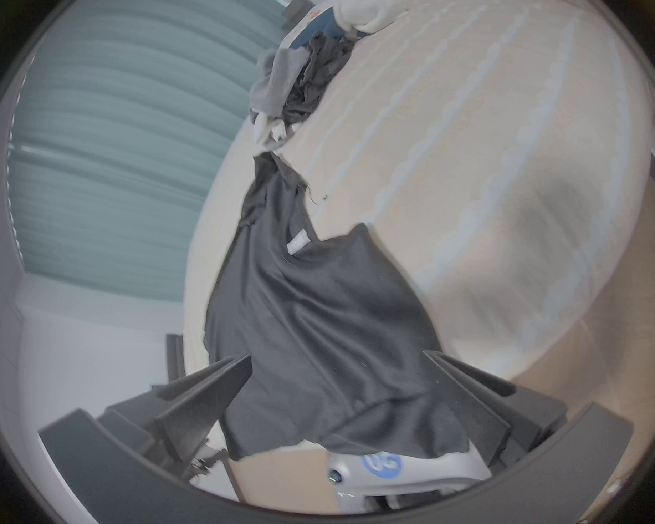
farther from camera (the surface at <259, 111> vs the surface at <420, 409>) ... the surface at <259, 111>
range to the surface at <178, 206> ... 139.5 cm
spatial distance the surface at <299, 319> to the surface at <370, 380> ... 9.6 cm
